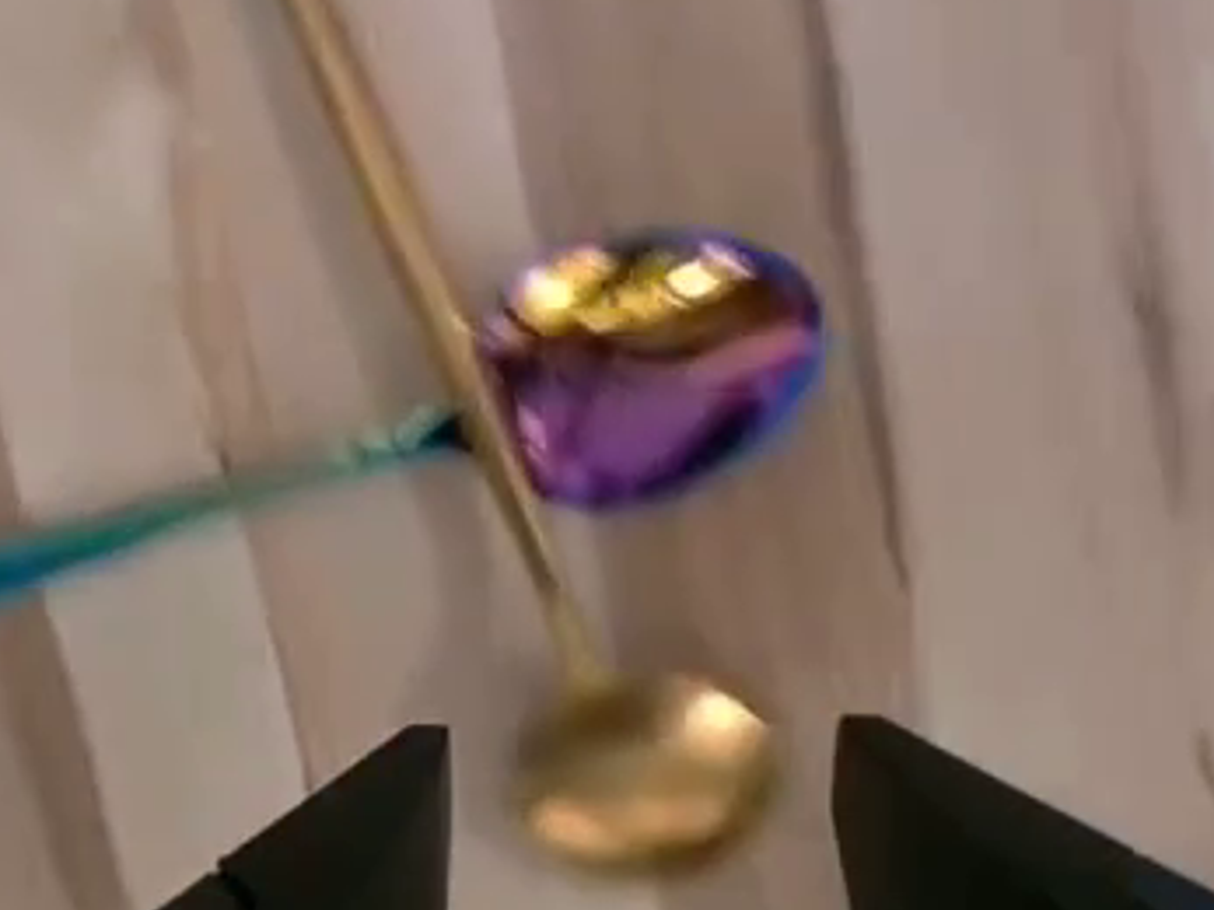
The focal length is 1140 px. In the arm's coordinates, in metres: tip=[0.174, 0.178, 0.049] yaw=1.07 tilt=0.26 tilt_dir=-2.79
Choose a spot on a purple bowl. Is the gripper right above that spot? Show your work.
Purple bowl: at (659, 369)
Spot straight below the gripper: (691, 621)
Error right in the picture ≈ -0.005 m
Error up in the picture ≈ 0.036 m
Picture right, in the arm's axes = (cos(yaw), sin(yaw)) = (cos(1.07), sin(1.07)) = (0.480, 0.877)
Picture up, in the arm's axes = (-sin(yaw), cos(yaw)) = (-0.877, 0.480)
Move = error right · picture right + error up · picture up = -0.005 · (0.480, 0.877) + 0.036 · (-0.877, 0.480) = (-0.034, 0.013) m
Goal = tip + move = (0.174, 0.178) + (-0.034, 0.013) = (0.140, 0.191) m
Distance to move = √((-0.034)² + 0.013²) = 0.036 m
Lined up (within 0.02 m)? 0.036 ≥ 0.02, so no
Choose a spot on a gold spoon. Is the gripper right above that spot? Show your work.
Gold spoon: at (631, 771)
Spot straight below the gripper: (691, 621)
Error right in the picture ≈ -0.009 m
Error up in the picture ≈ -0.024 m
Picture right, in the arm's axes = (cos(yaw), sin(yaw)) = (cos(1.07), sin(1.07)) = (0.480, 0.877)
Picture up, in the arm's axes = (-sin(yaw), cos(yaw)) = (-0.877, 0.480)
Move = error right · picture right + error up · picture up = -0.009 · (0.480, 0.877) + (-0.024) · (-0.877, 0.480) = (0.017, -0.019) m
Goal = tip + move = (0.174, 0.178) + (0.017, -0.019) = (0.191, 0.159) m
Distance to move = √(0.017² + (-0.019)²) = 0.025 m
Lined up (within 0.02 m)? 0.025 ≥ 0.02, so no
